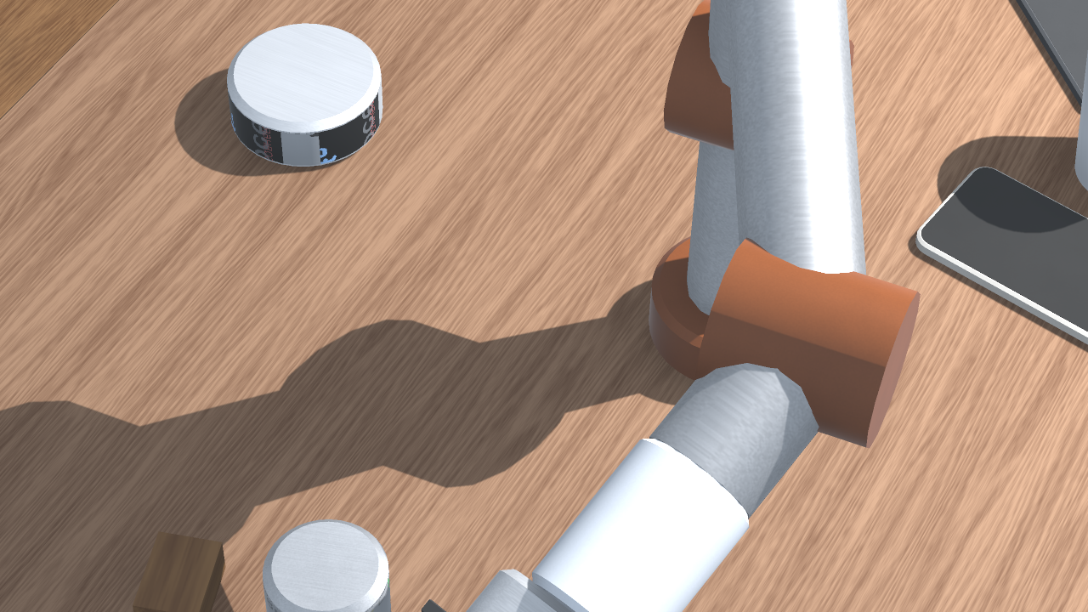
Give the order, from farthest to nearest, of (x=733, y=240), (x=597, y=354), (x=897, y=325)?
(x=597, y=354) > (x=733, y=240) > (x=897, y=325)

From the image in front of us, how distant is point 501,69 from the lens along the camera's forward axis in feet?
4.67

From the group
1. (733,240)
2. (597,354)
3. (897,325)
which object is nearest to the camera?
(897,325)

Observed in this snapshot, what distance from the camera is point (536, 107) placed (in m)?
1.41

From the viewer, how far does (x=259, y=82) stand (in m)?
1.36

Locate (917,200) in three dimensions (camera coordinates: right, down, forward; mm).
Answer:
(205, -58, 1365)

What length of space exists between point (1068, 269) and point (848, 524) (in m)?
0.21

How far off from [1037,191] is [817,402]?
17.45 inches

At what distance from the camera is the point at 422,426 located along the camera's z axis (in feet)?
4.13

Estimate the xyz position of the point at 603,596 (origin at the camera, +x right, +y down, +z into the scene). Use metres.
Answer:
(0.022, 0.109, 0.938)

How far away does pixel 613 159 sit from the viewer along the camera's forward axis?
138.1 cm

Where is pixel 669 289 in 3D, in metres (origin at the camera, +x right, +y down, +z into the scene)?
(0.064, -0.008, 1.275)

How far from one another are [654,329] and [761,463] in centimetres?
33.2

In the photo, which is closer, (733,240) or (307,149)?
(733,240)

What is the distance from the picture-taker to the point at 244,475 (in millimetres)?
1238

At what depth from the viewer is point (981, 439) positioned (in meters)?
1.26

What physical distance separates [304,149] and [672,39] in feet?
0.76

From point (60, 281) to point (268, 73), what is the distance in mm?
164

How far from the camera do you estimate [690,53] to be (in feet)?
3.75

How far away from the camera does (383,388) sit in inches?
50.17

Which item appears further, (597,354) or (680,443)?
(597,354)

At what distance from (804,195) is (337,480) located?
0.35 m
